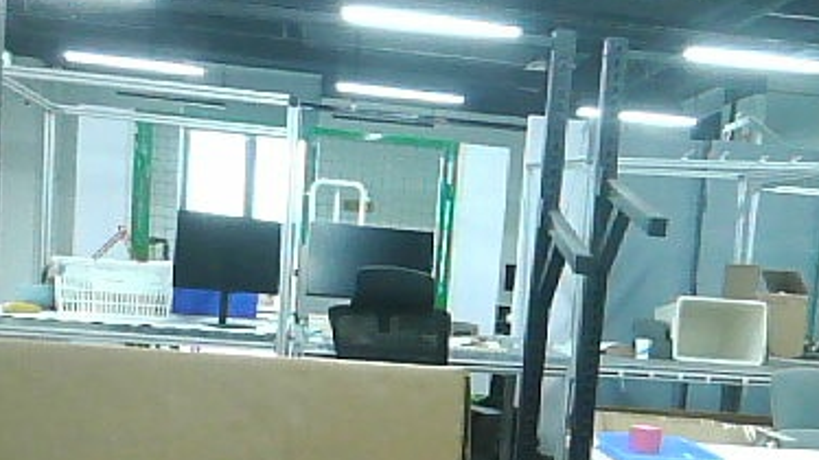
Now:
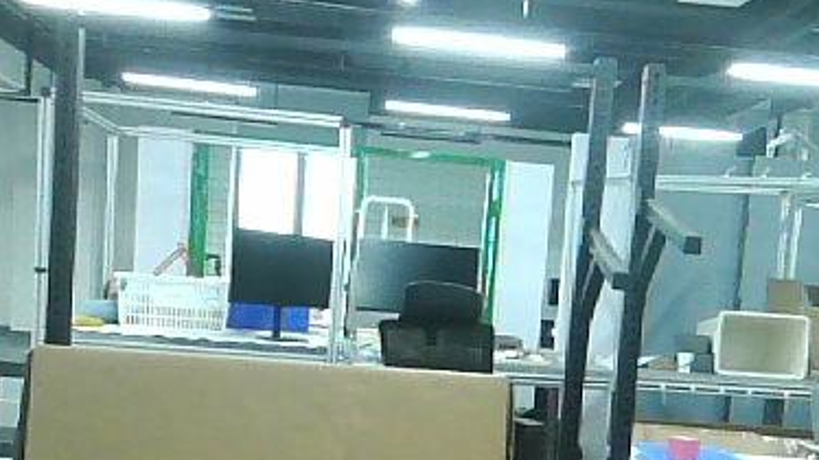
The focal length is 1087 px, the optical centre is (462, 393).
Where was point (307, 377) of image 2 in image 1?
[239, 371]
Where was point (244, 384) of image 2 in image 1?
[166, 378]
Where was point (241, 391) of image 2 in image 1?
[163, 386]
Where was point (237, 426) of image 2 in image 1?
[159, 425]
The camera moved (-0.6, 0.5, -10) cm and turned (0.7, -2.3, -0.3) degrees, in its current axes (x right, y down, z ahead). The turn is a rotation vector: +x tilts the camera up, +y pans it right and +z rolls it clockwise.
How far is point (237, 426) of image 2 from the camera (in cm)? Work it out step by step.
Match in image 1: (159, 425)
Lens distortion: small
Without the rotation = (159, 425) rotated by (-0.7, 2.3, 0.3) degrees = (205, 436)
Shift in x = 205 - 237 = -32 px
Pixels from centre = 205 - 462 = -257 px
Depth = (focal length * move right - pixels from centre * move ahead) / shift = (1087 * (-0.6) - (-257) * (-10)) / (-32) = (-652.2 - 2570) / (-32) = -3222.2 / (-32) = 100.7 cm
